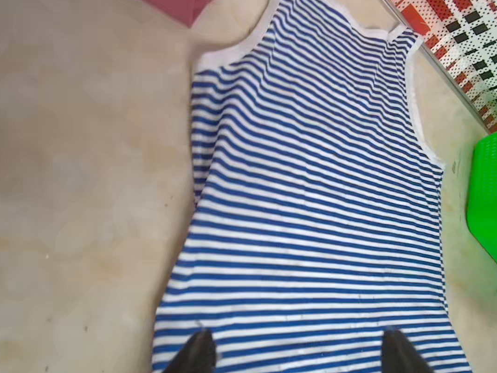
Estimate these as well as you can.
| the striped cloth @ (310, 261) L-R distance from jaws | 1.9 cm to the right |
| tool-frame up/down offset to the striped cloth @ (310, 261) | 13.2 cm down |
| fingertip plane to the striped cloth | 18.5 cm |
